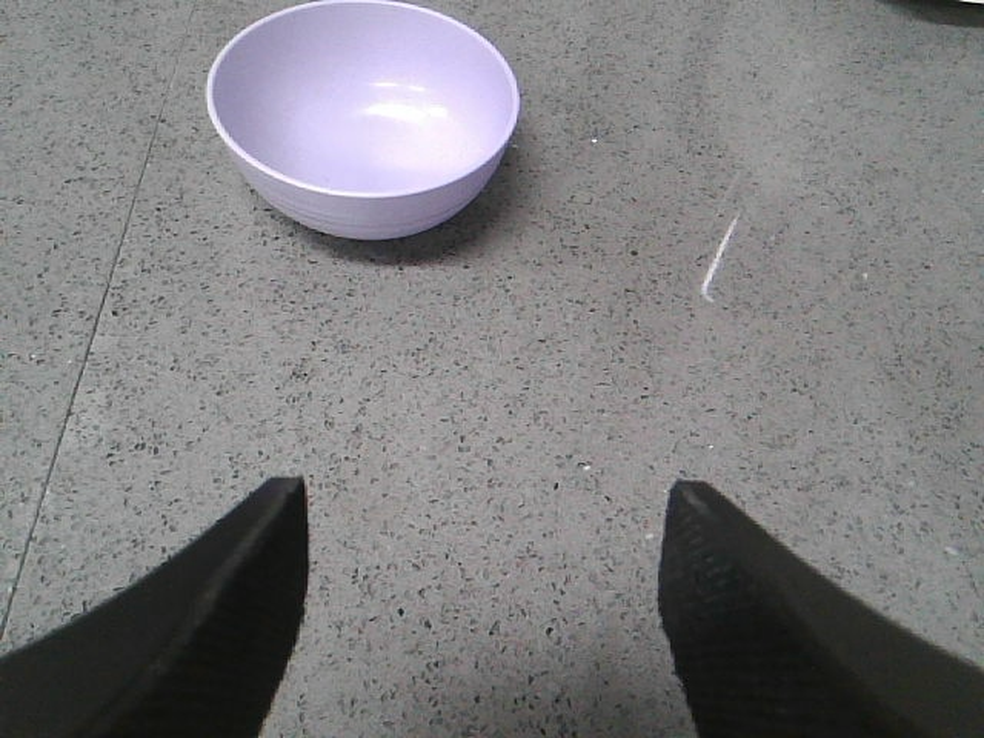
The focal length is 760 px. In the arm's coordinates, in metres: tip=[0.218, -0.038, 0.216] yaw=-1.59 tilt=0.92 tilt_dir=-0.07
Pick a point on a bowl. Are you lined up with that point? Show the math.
Bowl: pixel (365, 116)
Spot straight below the gripper: (447, 683)
Gap right in the picture ≈ -0.053 m
Gap up in the picture ≈ 0.263 m
Picture right, in the arm's axes = (cos(yaw), sin(yaw)) = (cos(-1.59), sin(-1.59)) = (-0.019, -1.000)
Picture up, in the arm's axes = (-sin(yaw), cos(yaw)) = (1.000, -0.019)
Move = gap right × picture right + gap up × picture up = -0.053 × (-0.019, -1.000) + 0.263 × (1.000, -0.019) = (0.264, 0.048) m
Target = tip + move = (0.218, -0.038) + (0.264, 0.048) = (0.482, 0.010) m
Length of the move = √(0.264² + 0.048²) = 0.268 m
Lined up (within 0.02 m)? 0.268 ≥ 0.02, so no
